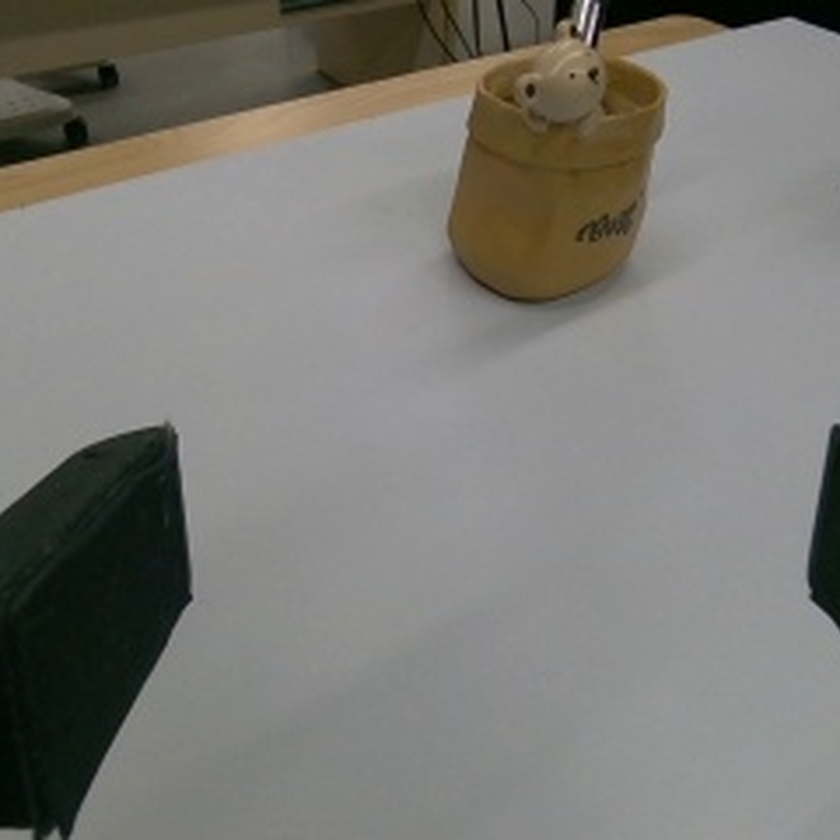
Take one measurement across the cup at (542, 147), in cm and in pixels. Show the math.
True span ≈ 7.4 cm
Edge pixels: (468, 131), (649, 171)
Span in pixels = sqrt((649 - 468)^2 + (171 - 131)^2) = 185 px
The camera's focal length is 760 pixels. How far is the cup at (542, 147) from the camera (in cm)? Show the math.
Distance from the camera = focal length * true span / span in pixels = 760 * 7.4 / 185 = 30.4 cm
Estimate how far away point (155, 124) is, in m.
1.867
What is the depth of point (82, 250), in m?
0.345
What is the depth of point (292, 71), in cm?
214.3
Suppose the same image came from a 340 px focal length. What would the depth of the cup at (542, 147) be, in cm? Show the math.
Distance from the camera = focal length * true span / span in pixels = 340 * 7.4 / 185 = 13.6 cm
